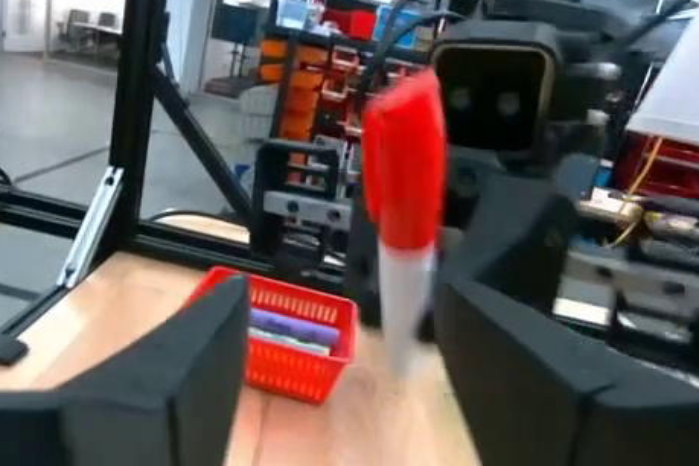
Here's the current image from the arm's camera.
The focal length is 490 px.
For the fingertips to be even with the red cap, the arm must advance 0.6 cm.
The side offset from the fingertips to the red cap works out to 1.5 cm to the right.
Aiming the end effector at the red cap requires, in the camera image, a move up.
